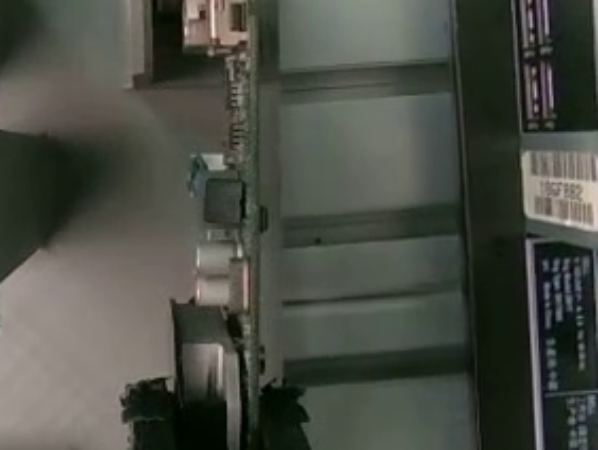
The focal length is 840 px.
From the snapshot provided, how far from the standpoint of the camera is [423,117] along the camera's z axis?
9.34 inches

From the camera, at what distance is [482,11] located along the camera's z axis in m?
0.221

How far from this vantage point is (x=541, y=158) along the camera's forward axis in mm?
216

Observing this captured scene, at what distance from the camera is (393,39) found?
0.234 metres

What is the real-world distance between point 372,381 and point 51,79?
4.80 inches

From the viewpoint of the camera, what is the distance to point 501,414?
0.774 feet

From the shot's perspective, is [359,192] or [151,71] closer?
[151,71]

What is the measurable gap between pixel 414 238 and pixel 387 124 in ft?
0.108

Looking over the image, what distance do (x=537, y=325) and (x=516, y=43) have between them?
0.243 ft

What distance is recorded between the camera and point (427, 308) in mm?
243

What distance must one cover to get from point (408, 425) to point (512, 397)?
3.0 cm

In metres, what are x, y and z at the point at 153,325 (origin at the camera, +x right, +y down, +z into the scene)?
(-0.040, 0.027, 0.227)

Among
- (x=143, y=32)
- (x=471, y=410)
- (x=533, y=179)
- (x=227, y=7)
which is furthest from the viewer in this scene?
(x=471, y=410)

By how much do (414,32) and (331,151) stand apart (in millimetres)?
40

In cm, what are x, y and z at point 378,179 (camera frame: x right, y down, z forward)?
(2.1, -1.3, 23.7)

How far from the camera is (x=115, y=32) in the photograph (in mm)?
218

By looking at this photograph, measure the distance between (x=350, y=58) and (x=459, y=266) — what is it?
0.065m

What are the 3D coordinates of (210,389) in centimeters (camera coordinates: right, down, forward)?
(-1.5, 2.8, 14.4)

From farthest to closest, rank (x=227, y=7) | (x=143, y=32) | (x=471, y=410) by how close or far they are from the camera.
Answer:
(x=471, y=410) → (x=143, y=32) → (x=227, y=7)

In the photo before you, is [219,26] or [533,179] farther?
[533,179]

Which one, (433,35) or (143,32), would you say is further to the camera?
(433,35)

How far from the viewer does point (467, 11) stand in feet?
0.724

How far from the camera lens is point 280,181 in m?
0.233
